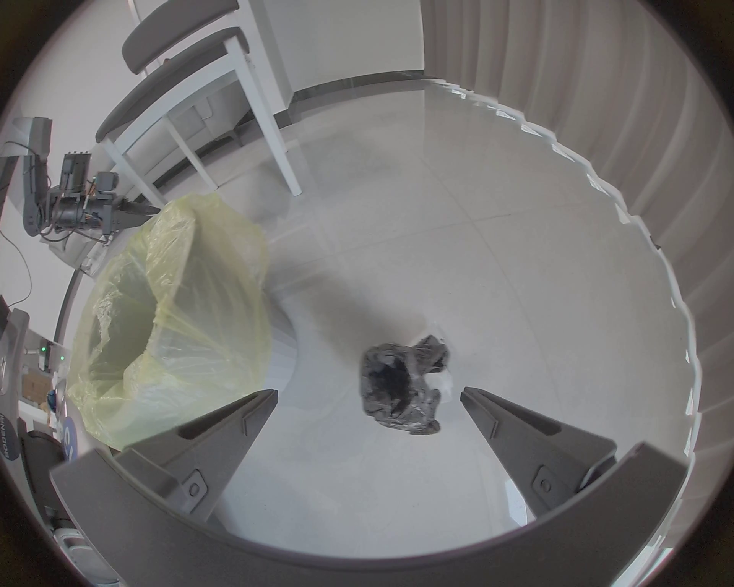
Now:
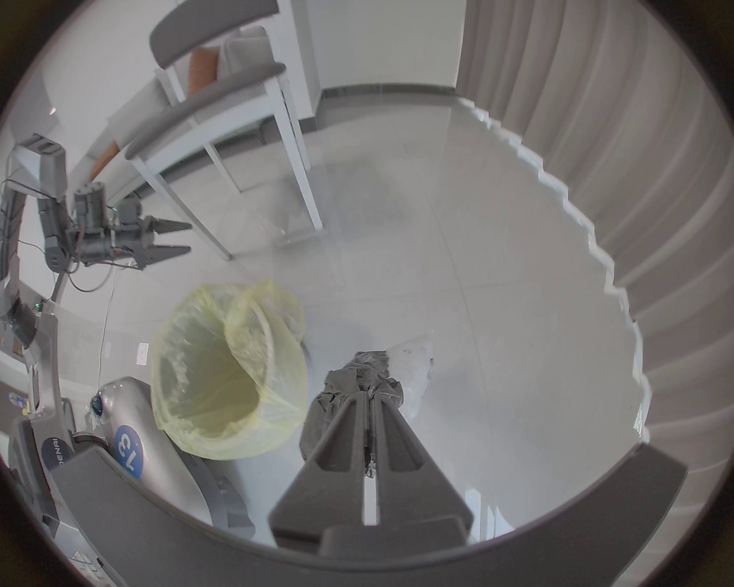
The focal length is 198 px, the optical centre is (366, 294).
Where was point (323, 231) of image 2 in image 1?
[303, 196]
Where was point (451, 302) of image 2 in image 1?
[463, 238]
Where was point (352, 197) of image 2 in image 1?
[332, 163]
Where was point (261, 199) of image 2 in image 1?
[239, 186]
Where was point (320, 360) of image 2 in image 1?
[306, 330]
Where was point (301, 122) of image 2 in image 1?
[274, 114]
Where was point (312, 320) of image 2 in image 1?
[293, 284]
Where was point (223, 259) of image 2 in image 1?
hidden
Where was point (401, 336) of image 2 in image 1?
[409, 283]
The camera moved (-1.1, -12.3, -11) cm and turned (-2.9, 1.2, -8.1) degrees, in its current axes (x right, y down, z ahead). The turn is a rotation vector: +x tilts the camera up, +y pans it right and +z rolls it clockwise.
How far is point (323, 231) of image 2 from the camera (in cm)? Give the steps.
In image 1: (303, 196)
Lens distortion: too large to triangulate
Depth by eye ~ 59.3 cm
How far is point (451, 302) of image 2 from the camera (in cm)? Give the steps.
In image 1: (463, 238)
Lens distortion: too large to triangulate
Depth by eye ~ 47.5 cm
